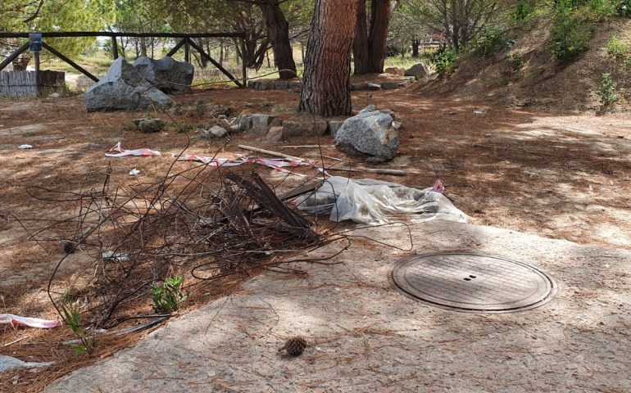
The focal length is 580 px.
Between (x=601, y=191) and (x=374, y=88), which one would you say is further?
(x=374, y=88)

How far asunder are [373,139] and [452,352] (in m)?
4.69

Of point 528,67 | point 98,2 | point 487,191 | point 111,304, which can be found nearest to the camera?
point 111,304

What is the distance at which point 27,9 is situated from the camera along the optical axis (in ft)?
80.2

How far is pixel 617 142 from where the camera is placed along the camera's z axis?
8086 millimetres

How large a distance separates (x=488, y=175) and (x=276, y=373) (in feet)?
15.3

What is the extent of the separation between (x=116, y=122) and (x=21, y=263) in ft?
21.6

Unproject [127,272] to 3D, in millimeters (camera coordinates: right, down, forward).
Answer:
(-1199, 483, 3709)

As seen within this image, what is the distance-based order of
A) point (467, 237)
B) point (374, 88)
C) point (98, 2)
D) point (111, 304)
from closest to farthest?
1. point (111, 304)
2. point (467, 237)
3. point (374, 88)
4. point (98, 2)

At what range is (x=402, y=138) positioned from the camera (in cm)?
830

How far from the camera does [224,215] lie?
4.32 meters

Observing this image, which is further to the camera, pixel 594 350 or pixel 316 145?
pixel 316 145

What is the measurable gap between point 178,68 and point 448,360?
13.2 m

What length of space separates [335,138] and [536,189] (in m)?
2.75

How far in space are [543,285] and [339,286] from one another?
1.20m

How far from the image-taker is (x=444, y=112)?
35.8 feet

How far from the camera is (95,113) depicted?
38.3ft

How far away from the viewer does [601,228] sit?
496 centimetres

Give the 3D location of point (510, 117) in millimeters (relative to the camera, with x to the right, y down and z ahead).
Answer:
(3429, -1393, 10250)

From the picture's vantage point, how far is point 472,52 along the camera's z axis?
1428 cm

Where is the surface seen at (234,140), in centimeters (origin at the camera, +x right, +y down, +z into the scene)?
(-121, -84, 869)

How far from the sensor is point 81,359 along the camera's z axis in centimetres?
273
